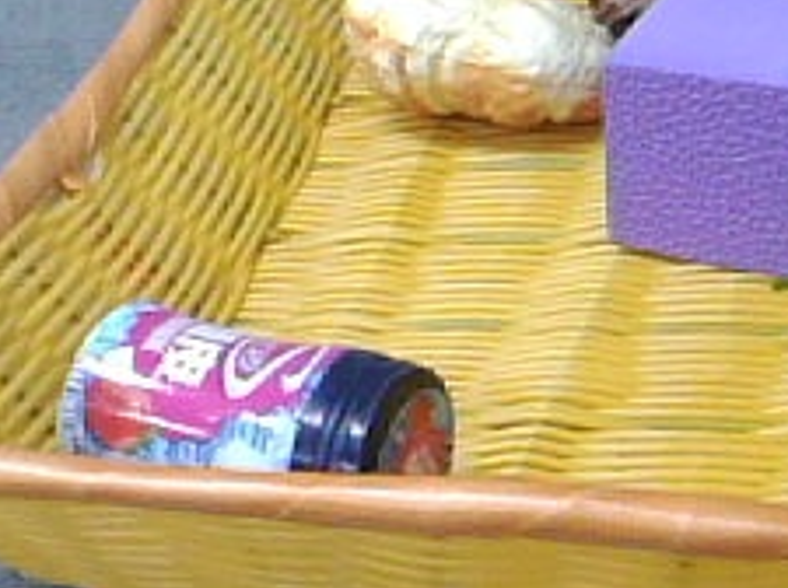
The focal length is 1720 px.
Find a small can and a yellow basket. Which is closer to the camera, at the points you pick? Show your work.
Small can: pixel (183, 390), depth ≈ 37.1 cm
Yellow basket: pixel (695, 463), depth ≈ 40.9 cm
Compare the depths: 37.1 < 40.9
Answer: small can
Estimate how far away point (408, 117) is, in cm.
56.7
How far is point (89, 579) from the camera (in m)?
0.366
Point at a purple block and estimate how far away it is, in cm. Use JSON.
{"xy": [744, 85], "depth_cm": 44.6}
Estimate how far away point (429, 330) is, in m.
0.470
